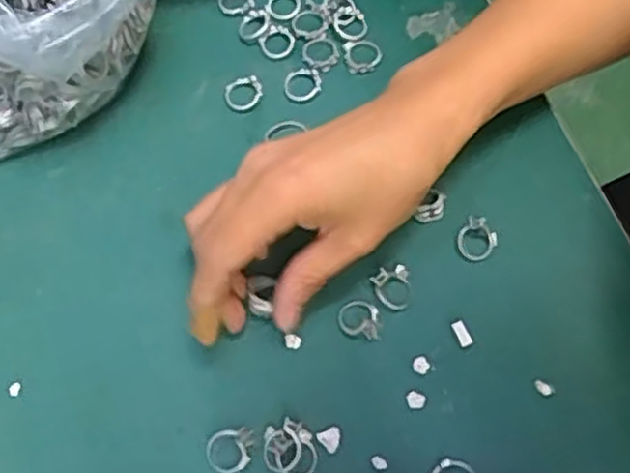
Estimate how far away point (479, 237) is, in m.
0.35
